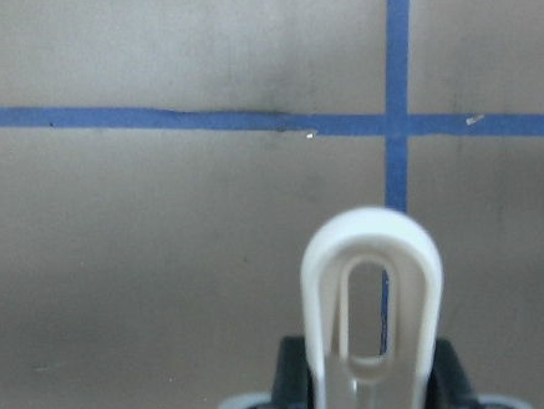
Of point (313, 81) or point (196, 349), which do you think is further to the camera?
point (196, 349)

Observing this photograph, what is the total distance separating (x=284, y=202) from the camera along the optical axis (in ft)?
0.923

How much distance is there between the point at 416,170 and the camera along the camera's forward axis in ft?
0.873

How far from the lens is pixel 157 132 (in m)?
0.290

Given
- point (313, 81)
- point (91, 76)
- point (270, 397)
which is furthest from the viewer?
point (91, 76)

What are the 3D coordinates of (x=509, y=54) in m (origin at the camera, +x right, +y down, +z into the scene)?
(0.105, -0.066, 0.250)

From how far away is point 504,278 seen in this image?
26.5 centimetres

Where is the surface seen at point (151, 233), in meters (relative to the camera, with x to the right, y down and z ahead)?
(-0.061, 0.015, 0.299)

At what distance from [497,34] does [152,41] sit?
0.520ft

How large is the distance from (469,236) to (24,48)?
0.234 metres

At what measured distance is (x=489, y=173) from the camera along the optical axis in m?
0.260

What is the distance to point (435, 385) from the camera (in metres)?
0.129

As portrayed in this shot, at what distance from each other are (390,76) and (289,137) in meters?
0.054

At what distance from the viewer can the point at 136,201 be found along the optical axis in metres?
0.299

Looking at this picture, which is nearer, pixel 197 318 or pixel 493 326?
pixel 493 326

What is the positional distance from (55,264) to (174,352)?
0.078 metres

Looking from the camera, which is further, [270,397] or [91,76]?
[91,76]

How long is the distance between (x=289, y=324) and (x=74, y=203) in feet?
0.415

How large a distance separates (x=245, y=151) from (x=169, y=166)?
1.55 inches

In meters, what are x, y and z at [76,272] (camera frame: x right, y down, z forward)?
(-0.103, 0.036, 0.312)

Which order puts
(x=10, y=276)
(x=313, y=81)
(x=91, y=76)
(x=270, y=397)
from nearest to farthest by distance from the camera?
(x=270, y=397) < (x=313, y=81) < (x=91, y=76) < (x=10, y=276)

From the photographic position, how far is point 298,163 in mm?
277

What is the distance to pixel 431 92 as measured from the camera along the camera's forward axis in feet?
0.851
